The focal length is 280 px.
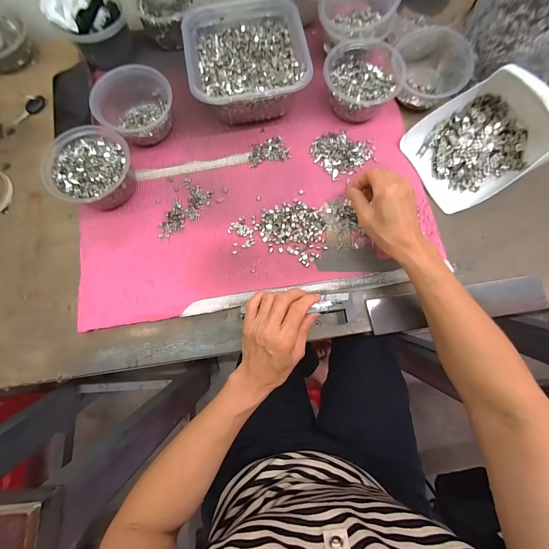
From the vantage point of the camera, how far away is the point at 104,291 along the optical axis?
0.39m

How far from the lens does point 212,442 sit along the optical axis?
331 millimetres

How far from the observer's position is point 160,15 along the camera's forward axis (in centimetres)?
43.9

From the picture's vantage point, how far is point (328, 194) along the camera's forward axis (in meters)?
0.42

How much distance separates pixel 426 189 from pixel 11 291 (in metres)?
0.64

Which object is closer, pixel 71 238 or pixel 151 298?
pixel 151 298

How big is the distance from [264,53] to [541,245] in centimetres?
51.8

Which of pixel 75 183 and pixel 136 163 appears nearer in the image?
pixel 75 183

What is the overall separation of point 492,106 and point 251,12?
404 millimetres

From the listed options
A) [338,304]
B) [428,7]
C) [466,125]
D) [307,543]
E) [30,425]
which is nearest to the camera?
[307,543]

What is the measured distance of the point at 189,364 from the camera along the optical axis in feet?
3.44

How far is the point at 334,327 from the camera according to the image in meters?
0.39

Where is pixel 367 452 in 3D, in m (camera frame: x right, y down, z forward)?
(0.167, 0.319, 0.492)

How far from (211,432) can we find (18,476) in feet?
3.17

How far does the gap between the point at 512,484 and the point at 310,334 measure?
0.24 metres

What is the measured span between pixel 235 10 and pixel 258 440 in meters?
0.72

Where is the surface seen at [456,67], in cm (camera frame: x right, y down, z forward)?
(28.3, -32.0, 42.6)

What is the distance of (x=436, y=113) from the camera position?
0.42 m

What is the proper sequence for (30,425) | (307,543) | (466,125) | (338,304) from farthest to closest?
(30,425)
(466,125)
(338,304)
(307,543)

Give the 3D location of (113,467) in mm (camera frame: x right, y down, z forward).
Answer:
(-310, 370, 529)

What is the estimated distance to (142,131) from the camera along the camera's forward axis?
409 millimetres

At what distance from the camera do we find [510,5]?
35.3 cm

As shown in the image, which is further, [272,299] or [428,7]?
[428,7]
